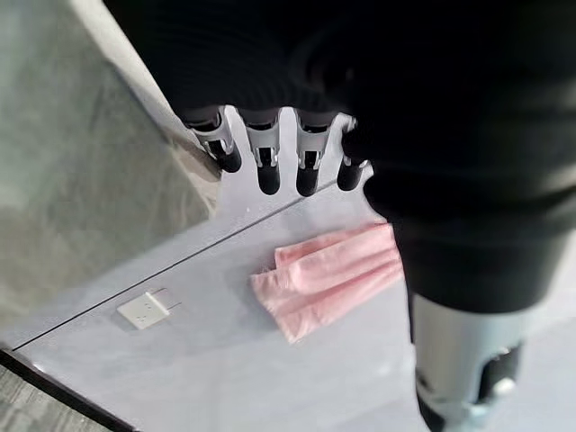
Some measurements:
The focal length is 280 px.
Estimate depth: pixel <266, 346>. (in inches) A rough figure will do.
26 in.
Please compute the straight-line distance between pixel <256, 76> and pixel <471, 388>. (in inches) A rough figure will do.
4 in.
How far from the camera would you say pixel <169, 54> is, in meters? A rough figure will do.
0.07 m.
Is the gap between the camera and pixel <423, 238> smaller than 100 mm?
Yep.
